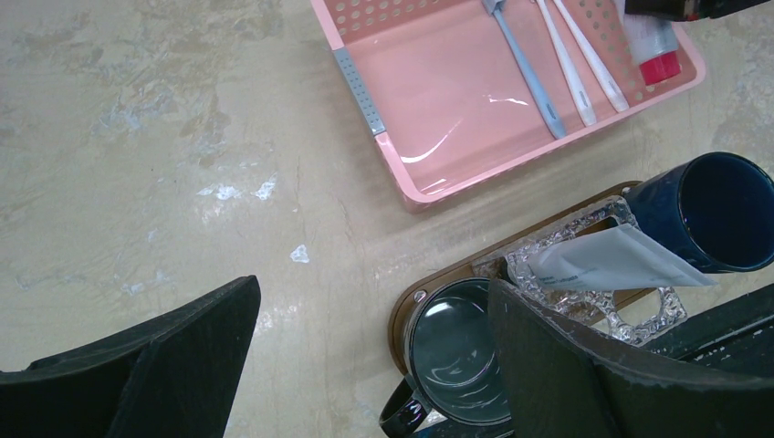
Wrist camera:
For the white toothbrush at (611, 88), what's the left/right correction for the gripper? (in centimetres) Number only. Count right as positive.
24.1
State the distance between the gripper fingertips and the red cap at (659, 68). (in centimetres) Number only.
32.7
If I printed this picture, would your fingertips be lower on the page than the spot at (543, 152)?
yes
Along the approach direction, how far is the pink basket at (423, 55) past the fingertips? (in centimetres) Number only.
32.4
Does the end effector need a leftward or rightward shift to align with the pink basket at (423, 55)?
right
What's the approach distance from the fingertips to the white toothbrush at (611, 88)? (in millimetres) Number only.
303
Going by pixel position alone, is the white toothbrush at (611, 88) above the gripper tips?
yes
